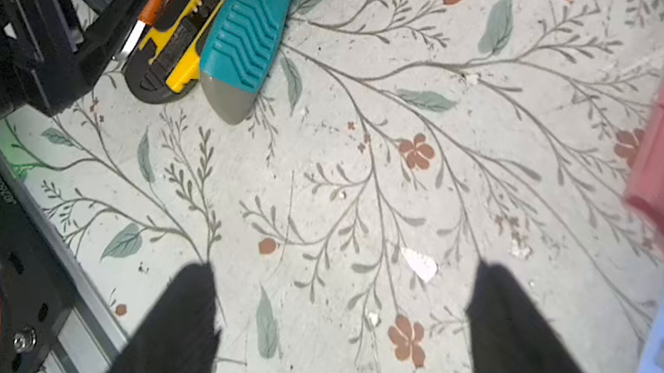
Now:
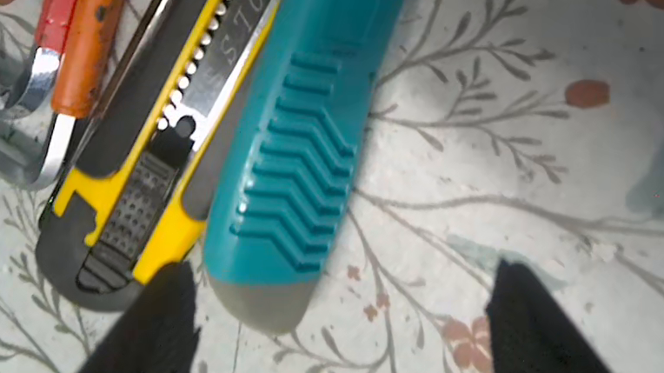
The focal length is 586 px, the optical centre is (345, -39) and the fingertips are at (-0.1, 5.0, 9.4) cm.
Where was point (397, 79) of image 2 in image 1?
[364, 10]
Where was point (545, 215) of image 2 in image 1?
[442, 66]
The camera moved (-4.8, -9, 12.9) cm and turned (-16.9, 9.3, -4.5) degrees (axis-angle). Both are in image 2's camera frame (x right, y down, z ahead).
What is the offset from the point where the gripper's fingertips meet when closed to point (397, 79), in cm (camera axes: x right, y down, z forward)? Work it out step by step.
In image 1: (364, 10)
Lens distortion: small
Corrected for the turn = (364, 10) rotated by (16.9, -9.3, 4.5) degrees = (270, -168)
Disparity in y = -168 - 79 = -247 px
Pixels from centre = -168 - (-39) = -129 px
Depth = (focal length · move down - pixels from centre · move ahead) / disparity = (586 · (-9) - (-129) · 12.9) / (-247) = (-5274 - (-1664.1)) / (-247) = -3609.9 / (-247) = 14.6 cm
Right of the camera ≈ 1.3 cm
Down from the camera ≈ 2.7 cm
Offset = (right, down, depth) - fingertips = (1.3, 2.7, 14.6) - (-0.1, 5.0, 9.4) = (1.4, -2.3, 5.2) cm
Between the fingers? no
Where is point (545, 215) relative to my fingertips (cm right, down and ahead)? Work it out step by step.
In image 1: (442, 66)
Lens distortion: small
Corrected for the turn = (442, 66) rotated by (16.9, -9.3, 4.5) degrees = (343, -105)
Disparity in y = -105 - 215 = -320 px
Pixels from centre = -105 - (-39) = -66 px
Depth = (focal length · move down - pixels from centre · move ahead) / disparity = (586 · (-9) - (-66) · 12.9) / (-320) = (-5274 - (-851.4)) / (-320) = -4422.6 / (-320) = 13.8 cm
Right of the camera ≈ 4.7 cm
Down from the camera ≈ 5.6 cm
Offset = (right, down, depth) - fingertips = (4.7, 5.6, 13.8) - (-0.1, 5.0, 9.4) = (4.8, 0.6, 4.4) cm
Between the fingers? no
